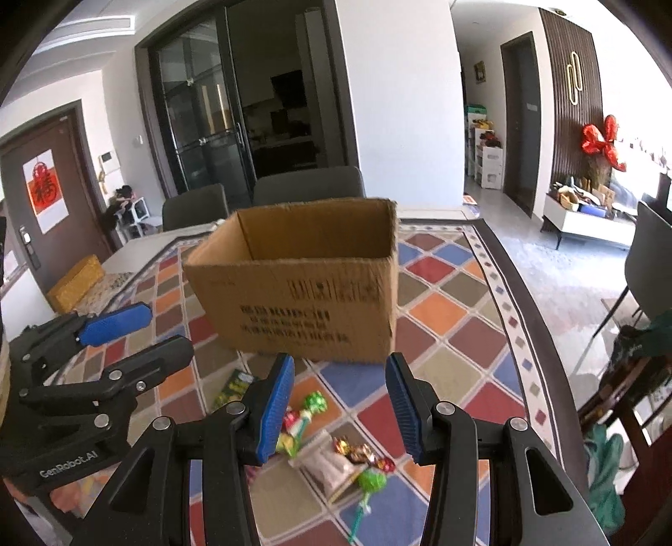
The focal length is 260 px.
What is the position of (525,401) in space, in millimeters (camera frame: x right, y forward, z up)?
(211, 217, -127)

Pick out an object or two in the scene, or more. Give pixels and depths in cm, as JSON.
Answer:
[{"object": "box", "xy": [303, 303], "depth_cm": 24.6}, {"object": "pale packet", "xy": [330, 466], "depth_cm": 18.5}]

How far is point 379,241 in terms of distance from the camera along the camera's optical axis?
34.7 centimetres

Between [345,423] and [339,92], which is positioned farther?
[339,92]

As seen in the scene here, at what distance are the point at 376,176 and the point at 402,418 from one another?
1450mm

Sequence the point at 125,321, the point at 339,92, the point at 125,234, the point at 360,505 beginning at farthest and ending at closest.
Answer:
the point at 125,234 > the point at 339,92 > the point at 360,505 > the point at 125,321

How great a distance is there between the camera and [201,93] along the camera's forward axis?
122.0 cm

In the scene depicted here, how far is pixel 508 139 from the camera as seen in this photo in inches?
92.64

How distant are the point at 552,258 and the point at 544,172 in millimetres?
893

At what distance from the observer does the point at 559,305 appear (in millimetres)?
1200

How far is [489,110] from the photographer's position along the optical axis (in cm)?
259.5

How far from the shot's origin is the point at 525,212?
227.2 cm

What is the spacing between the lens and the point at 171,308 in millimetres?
449

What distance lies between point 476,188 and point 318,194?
3.126 meters

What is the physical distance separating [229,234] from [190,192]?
0.811 metres

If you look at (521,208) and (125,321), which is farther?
(521,208)

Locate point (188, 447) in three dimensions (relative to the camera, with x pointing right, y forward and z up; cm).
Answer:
(-4.8, 6.0, -5.0)

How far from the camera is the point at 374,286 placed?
8.51 inches
